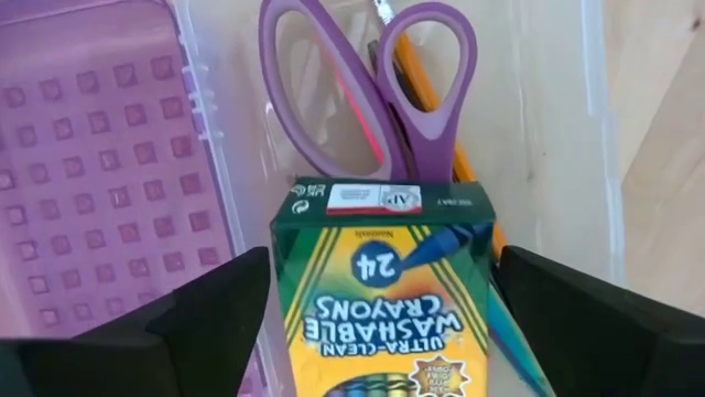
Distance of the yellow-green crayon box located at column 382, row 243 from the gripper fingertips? ~0.3 in
